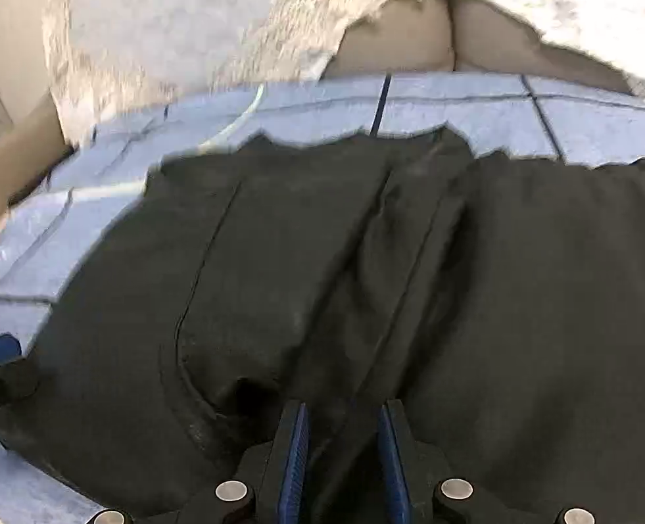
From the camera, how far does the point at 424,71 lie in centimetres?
47.8

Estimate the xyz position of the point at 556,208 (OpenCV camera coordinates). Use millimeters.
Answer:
(128, -33, 195)

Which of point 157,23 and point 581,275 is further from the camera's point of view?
point 157,23

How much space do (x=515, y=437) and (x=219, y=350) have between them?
103 millimetres

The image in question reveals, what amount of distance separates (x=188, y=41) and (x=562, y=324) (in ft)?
1.93

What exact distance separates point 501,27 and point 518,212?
14.13 inches

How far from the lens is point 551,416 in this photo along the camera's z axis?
11.8 cm

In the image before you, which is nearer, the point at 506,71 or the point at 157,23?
the point at 506,71

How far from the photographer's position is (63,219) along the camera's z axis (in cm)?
37.3

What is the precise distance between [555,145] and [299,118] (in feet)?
0.86

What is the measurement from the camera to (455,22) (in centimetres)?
45.1

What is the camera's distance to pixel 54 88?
630 mm

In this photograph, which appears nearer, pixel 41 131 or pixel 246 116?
pixel 246 116

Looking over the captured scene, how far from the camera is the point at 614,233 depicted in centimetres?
17.6

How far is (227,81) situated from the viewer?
0.53m

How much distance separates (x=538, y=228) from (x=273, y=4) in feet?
1.47

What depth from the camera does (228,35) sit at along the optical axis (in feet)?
1.60

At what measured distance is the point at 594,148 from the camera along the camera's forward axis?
27.5 centimetres

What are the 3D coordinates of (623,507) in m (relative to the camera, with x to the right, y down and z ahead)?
(0.101, 0.079, 0.087)

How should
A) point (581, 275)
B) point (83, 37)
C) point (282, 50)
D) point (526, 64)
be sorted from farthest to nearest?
point (83, 37) → point (282, 50) → point (526, 64) → point (581, 275)

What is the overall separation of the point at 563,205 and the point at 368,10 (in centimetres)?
36.8

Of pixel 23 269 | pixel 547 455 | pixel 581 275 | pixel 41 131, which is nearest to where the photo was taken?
pixel 547 455

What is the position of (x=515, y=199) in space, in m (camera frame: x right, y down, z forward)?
(0.107, -0.037, 0.205)
